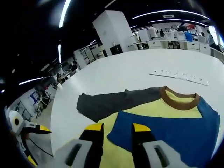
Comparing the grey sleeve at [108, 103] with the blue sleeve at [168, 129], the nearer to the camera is the blue sleeve.
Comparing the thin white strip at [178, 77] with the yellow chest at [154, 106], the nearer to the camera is the yellow chest.
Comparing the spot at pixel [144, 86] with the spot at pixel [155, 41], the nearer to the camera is the spot at pixel [144, 86].
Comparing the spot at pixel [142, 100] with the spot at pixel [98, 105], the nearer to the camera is the spot at pixel [142, 100].
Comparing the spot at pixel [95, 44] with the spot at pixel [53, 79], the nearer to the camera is the spot at pixel [53, 79].
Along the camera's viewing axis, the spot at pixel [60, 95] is 630 millimeters out.
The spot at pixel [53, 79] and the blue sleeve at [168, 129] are 5704 millimeters apart.
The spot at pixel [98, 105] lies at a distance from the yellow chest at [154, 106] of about 195 millimeters.
